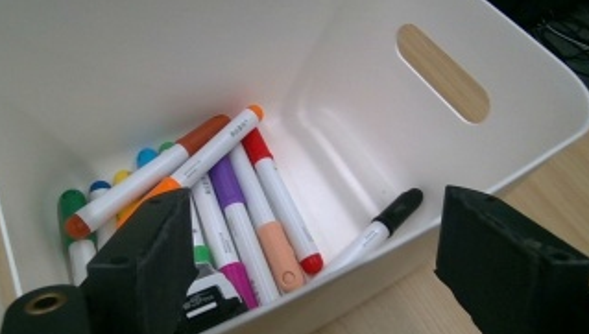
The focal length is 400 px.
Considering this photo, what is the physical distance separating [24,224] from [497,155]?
26.7 centimetres

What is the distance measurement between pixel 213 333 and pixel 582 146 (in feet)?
1.398

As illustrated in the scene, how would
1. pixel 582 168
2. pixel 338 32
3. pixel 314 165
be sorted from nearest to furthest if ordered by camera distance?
pixel 338 32, pixel 314 165, pixel 582 168

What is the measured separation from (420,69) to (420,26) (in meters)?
0.164

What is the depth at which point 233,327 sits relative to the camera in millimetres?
102

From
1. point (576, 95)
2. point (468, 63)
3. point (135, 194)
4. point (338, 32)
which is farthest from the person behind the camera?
point (338, 32)

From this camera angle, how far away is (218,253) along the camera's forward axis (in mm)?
253

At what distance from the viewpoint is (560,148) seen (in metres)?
0.155

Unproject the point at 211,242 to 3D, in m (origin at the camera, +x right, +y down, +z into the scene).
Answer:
(-0.054, 0.049, 0.258)

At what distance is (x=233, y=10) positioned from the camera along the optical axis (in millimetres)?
250

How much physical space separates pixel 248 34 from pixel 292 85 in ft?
0.229

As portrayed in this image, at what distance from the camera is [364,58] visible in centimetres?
29.6

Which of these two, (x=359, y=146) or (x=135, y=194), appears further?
(x=359, y=146)

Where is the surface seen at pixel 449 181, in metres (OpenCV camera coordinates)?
(0.103, 0.010, 0.270)

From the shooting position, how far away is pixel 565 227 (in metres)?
0.328

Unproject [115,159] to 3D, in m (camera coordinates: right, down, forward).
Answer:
(-0.128, -0.005, 0.284)

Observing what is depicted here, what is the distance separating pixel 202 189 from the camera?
0.907 ft

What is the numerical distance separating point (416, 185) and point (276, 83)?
0.132 metres

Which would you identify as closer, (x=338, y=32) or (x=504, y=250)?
(x=504, y=250)

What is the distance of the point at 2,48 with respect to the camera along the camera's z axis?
191mm

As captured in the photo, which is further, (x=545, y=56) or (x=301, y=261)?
(x=301, y=261)

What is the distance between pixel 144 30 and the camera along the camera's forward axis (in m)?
0.228

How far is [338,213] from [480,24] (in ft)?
0.496
